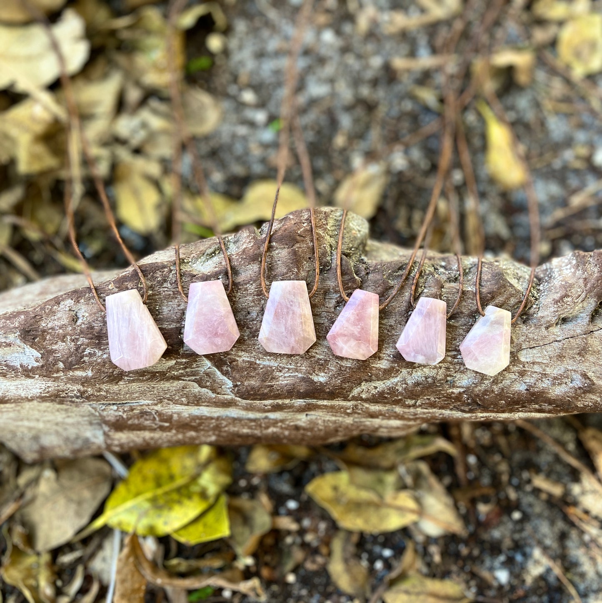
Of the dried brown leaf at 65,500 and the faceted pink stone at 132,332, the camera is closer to the faceted pink stone.
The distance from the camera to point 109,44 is 47.0 cm.
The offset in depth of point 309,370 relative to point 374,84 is -14.3 cm.
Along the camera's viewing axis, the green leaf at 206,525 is 38.1 cm out.
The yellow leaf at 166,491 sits 38.7 cm from the camera.
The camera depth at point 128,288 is 33.8 cm.
